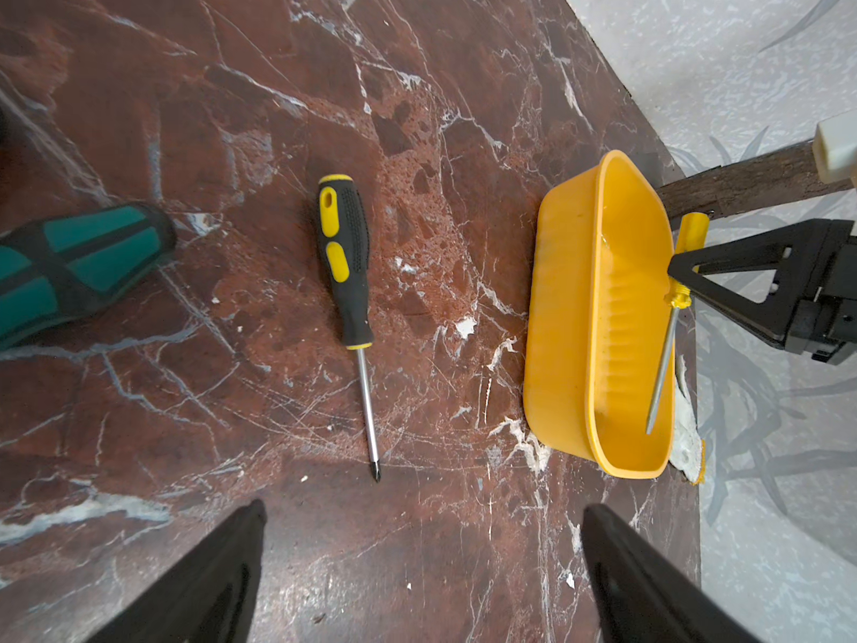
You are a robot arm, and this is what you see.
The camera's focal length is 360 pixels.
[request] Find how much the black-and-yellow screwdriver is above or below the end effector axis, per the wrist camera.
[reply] Up: 45 mm
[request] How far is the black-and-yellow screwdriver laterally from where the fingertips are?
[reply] Left: 38 mm
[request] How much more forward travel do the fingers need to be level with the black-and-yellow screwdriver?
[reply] 116 mm
